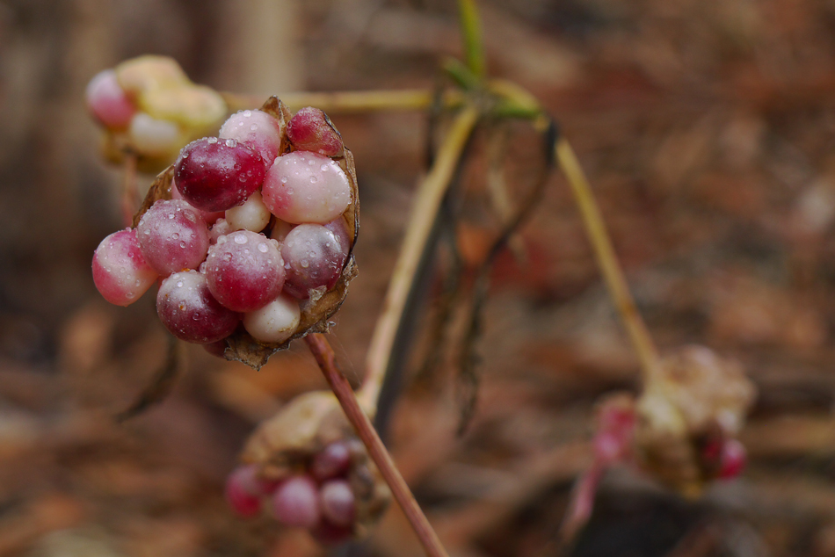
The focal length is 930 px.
the berry cluster at (238, 230) depth (from camera)	0.08 meters.
farthest of the surface at (331, 444) and the surface at (284, 183)	The surface at (331, 444).
viewer distance to the pink berry at (218, 173)	0.07 meters.
